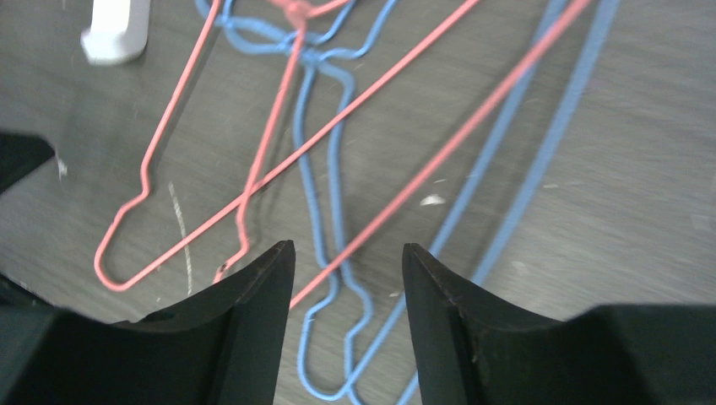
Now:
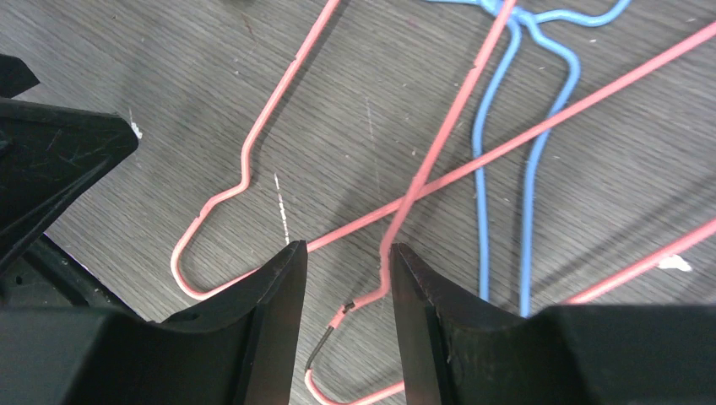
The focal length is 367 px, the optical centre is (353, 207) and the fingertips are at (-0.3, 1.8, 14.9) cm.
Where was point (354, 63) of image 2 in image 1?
[215, 98]
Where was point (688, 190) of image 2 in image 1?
[431, 150]
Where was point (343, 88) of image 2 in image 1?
[209, 115]
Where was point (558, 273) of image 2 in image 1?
[366, 219]
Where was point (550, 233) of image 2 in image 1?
[356, 193]
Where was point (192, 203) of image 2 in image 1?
[110, 216]
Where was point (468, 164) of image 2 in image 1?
[293, 153]
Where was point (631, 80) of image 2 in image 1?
[381, 84]
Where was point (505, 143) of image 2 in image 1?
[313, 136]
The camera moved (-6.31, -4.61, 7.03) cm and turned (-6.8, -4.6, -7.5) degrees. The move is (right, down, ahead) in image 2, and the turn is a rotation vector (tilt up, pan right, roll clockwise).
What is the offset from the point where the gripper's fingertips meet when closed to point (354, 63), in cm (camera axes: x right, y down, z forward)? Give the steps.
Same point in image 1: (215, 98)
Lens distortion: small
Corrected for the turn = (215, 98) rotated by (6.8, 4.6, 7.5) degrees = (261, 36)
Parallax in x = 261 - 354 = -93 px
Pixels from centre = 261 - 353 = -92 px
Depth = (focal length * move right - pixels from centre * move ahead) / parallax = (367 * (-6.31) - (-92) * 7.03) / (-93) = (-2315.77 - (-646.76)) / (-93) = -1669.01 / (-93) = 17.9 cm
Right of the camera = (x - centre x) * depth / focal length = (354 - 353) * 17.9 / 367 = 0.0 cm
Down from the camera = (y - centre y) * depth / focal length = (63 - 207) * 17.9 / 367 = -7.0 cm
Offset = (right, down, depth) - fingertips = (0.0, -7.0, 17.9) - (-0.3, 1.8, 14.9) = (0.3, -8.8, 3.0) cm
Is that point where the fingertips would close? no
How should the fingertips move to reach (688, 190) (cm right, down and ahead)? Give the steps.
Same point in image 1: (431, 150)
Lens distortion: small
Corrected for the turn = (431, 150) rotated by (6.8, 4.6, 7.5) degrees = (475, 116)
Parallax in x = 475 - 688 = -213 px
Pixels from centre = 475 - 353 = 122 px
Depth = (focal length * move right - pixels from centre * move ahead) / parallax = (367 * (-6.31) - 122 * 7.03) / (-213) = (-2315.77 - 857.66) / (-213) = -3173.43 / (-213) = 14.9 cm
Right of the camera ≈ 13.8 cm
Down from the camera ≈ -0.7 cm
Offset = (right, down, depth) - fingertips = (13.8, -0.7, 14.9) - (-0.3, 1.8, 14.9) = (14.1, -2.5, 0.0) cm
Is that point where the fingertips would close? no
